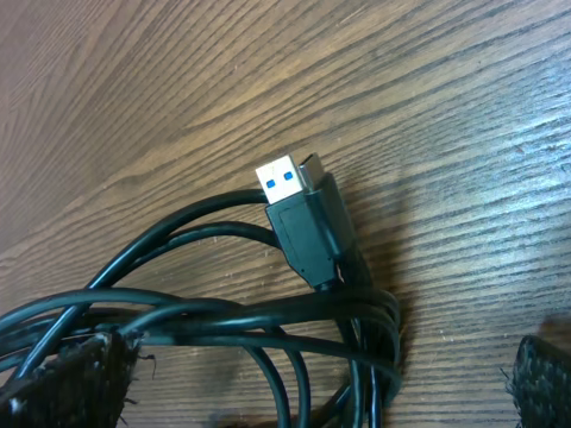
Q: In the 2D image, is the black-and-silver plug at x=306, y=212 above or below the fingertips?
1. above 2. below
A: 1.
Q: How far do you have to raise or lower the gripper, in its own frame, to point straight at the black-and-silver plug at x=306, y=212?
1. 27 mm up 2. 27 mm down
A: 1.
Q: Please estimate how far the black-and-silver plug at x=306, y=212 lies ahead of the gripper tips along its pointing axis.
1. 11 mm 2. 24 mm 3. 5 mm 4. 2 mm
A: 2.
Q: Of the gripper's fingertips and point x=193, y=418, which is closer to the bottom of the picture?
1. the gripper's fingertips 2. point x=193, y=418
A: 2.
